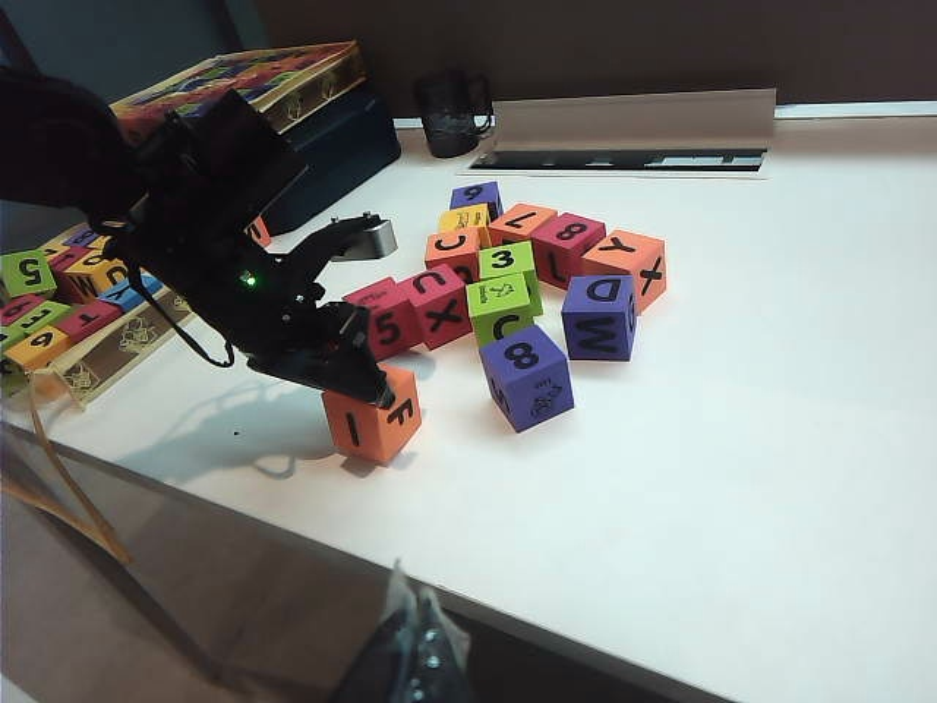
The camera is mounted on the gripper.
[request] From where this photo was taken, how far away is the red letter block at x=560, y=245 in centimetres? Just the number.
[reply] 60.1
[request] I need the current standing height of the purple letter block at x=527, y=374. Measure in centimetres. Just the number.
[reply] 5.0
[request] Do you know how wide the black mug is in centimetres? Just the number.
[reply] 10.3
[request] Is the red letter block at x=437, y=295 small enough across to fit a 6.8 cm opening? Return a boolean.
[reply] true
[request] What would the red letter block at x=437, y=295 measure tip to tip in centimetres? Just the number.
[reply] 6.8
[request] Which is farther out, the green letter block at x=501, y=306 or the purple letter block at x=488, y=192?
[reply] purple letter block
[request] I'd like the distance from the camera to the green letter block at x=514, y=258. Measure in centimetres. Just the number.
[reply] 59.9
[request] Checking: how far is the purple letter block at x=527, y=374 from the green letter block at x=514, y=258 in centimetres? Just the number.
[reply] 16.2
